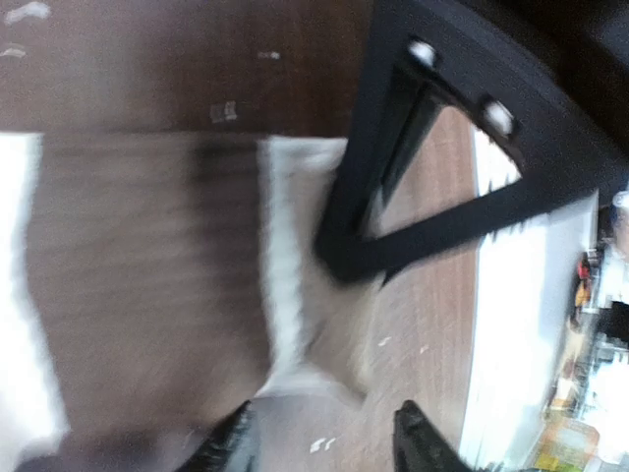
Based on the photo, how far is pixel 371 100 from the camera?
7.4 centimetres

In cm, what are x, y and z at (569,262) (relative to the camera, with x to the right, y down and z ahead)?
(34.7, 2.3, 37.8)

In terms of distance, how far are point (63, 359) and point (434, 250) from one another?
9.5 centimetres

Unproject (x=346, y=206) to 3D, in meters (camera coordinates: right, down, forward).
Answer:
(0.006, -0.011, 0.090)

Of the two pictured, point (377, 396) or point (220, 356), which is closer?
point (220, 356)

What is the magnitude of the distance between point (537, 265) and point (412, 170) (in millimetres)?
210

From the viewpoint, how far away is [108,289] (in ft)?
0.226

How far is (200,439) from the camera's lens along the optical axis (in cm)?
8.8

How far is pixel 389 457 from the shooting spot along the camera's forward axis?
15.6cm

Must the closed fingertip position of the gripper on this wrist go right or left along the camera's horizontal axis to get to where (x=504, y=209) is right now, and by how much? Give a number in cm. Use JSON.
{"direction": "right", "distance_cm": 3.3}

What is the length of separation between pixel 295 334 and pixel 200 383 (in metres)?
0.035

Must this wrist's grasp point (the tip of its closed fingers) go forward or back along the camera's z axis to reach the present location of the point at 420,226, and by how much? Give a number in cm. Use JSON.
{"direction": "back", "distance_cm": 1.8}

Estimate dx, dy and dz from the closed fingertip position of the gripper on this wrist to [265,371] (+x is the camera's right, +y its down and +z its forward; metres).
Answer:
(-0.019, -0.013, 0.007)

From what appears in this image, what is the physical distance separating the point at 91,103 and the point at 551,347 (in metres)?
0.535

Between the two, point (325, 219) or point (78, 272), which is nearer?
point (78, 272)

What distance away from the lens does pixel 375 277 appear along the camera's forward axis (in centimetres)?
9.0

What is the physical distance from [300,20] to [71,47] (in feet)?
0.229

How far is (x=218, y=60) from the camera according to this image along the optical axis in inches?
3.08

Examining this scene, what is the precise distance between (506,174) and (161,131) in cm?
20.5

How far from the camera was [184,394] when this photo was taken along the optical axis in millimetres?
84

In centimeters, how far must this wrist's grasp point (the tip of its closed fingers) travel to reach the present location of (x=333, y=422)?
3.6

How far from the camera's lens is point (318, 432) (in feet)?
0.390

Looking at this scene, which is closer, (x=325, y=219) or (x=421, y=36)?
(x=421, y=36)

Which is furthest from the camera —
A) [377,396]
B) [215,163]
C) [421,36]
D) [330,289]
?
[377,396]

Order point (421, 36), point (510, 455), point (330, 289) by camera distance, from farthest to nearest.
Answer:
point (510, 455) → point (330, 289) → point (421, 36)

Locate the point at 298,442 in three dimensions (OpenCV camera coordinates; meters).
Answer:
(-0.010, 0.077, 0.113)

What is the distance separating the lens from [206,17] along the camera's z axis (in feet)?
0.240
